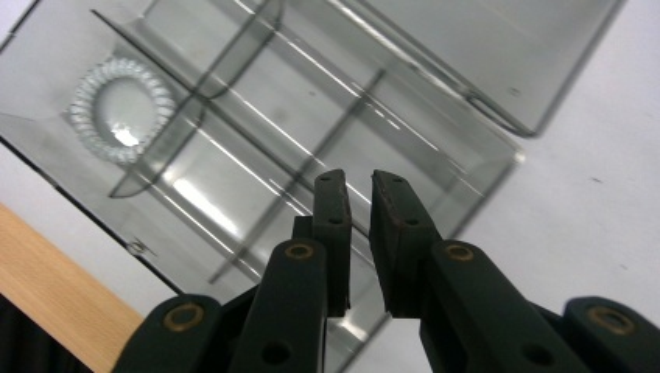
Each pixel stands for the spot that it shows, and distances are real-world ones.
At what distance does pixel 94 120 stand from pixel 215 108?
64 millimetres

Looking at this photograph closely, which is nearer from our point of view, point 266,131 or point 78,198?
point 78,198

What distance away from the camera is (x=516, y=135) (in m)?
0.164

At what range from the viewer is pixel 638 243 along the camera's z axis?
16.1 centimetres

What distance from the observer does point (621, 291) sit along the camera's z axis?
0.529ft

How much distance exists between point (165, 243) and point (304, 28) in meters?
0.129

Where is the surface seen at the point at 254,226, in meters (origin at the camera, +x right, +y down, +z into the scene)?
(-0.037, 0.020, 0.169)

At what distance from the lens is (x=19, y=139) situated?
0.142m

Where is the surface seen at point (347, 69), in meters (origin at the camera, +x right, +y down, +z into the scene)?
(0.009, -0.058, 0.168)

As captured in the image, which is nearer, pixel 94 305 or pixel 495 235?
pixel 495 235

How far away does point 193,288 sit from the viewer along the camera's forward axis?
170 millimetres

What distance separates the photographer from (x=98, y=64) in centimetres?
17.1

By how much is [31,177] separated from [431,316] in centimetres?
20.8

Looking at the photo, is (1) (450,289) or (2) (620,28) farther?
(2) (620,28)

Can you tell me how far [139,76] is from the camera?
171mm

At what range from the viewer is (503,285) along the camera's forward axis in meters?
0.060

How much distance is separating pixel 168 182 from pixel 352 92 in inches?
4.05
